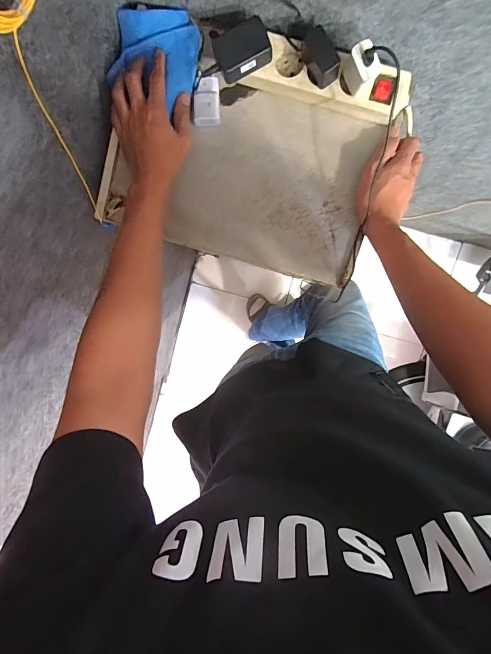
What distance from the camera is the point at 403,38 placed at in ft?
1.385

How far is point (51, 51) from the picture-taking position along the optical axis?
1.232 ft

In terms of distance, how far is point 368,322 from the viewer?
0.765 m

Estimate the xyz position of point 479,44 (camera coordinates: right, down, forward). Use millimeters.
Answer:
(268, -324, 404)

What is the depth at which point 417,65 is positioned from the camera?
46.1 centimetres

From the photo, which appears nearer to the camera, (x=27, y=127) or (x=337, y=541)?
(x=337, y=541)

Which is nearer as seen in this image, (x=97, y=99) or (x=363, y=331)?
(x=97, y=99)

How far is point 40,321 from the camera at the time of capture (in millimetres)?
495

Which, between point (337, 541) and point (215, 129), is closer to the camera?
point (337, 541)

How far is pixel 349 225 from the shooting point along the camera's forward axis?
0.520m

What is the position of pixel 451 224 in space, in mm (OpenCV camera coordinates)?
(680, -339, 1162)

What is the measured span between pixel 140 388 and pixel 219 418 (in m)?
0.190

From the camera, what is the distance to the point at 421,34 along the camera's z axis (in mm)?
409

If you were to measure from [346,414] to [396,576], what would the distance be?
172 millimetres

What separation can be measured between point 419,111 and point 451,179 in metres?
0.267

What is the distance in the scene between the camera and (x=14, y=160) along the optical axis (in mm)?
370

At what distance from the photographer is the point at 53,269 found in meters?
0.491

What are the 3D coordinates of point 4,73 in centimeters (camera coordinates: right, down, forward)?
(-22.6, -23.8, 33.0)

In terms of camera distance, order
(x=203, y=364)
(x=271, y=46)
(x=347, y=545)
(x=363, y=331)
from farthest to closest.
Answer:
1. (x=203, y=364)
2. (x=363, y=331)
3. (x=271, y=46)
4. (x=347, y=545)

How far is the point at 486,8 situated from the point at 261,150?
0.911ft

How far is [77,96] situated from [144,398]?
0.388 metres

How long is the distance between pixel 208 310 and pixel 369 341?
33.71 inches

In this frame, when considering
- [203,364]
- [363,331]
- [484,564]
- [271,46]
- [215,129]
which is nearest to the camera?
[484,564]
